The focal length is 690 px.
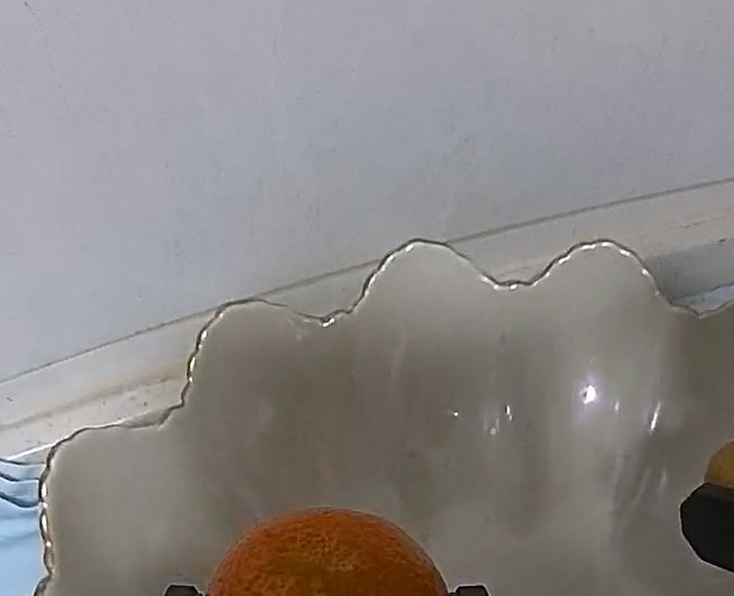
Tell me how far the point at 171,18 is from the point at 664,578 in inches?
8.31

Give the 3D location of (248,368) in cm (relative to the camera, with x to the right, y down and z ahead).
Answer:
(-3.4, 2.0, 19.5)

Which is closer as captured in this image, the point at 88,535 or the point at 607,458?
the point at 88,535

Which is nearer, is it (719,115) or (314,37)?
(314,37)

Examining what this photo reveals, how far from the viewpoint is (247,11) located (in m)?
0.162

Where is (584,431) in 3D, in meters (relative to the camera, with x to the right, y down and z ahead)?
(0.071, 0.041, 0.214)

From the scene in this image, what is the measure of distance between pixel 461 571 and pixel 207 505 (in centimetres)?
8.1

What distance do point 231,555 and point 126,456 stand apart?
7.2cm

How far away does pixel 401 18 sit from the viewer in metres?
0.180

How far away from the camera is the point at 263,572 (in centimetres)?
10.1

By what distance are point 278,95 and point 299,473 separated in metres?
0.108

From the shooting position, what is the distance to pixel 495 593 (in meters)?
0.192

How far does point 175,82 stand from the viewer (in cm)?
16.6

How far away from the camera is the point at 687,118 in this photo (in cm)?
24.7

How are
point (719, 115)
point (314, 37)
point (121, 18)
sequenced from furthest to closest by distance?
point (719, 115) > point (314, 37) > point (121, 18)

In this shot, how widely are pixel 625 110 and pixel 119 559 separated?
8.67 inches

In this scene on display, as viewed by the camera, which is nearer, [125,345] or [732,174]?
[125,345]

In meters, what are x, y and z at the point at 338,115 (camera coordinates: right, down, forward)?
(-0.008, -0.052, 0.192)

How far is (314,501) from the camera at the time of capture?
19.8cm

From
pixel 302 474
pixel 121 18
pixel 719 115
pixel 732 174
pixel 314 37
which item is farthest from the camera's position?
pixel 732 174

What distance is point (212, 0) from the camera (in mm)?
156

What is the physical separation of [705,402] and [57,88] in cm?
21.1

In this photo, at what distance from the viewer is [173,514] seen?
0.174 m
